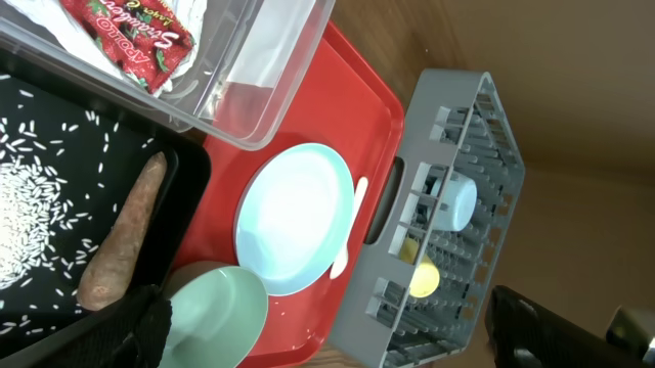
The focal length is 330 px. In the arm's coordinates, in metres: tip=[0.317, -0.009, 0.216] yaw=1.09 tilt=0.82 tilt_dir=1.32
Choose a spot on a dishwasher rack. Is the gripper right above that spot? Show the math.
Dishwasher rack: at (383, 338)
Spot straight below the gripper: (106, 167)
Gap right in the picture ≈ 0.275 m
Gap up in the picture ≈ -0.283 m
Picture right, in the arm's axes = (cos(yaw), sin(yaw)) = (cos(1.09), sin(1.09)) = (0.462, 0.887)
Picture up, in the arm's axes = (-sin(yaw), cos(yaw)) = (-0.887, 0.462)
Move = gap right × picture right + gap up × picture up = 0.275 × (0.462, 0.887) + (-0.283) × (-0.887, 0.462) = (0.378, 0.113) m
Goal = tip + move = (0.317, -0.009) + (0.378, 0.113) = (0.695, 0.104) m
Distance to move = √(0.378² + 0.113²) = 0.395 m
Lined up (within 0.02 m)? 0.395 ≥ 0.02, so no
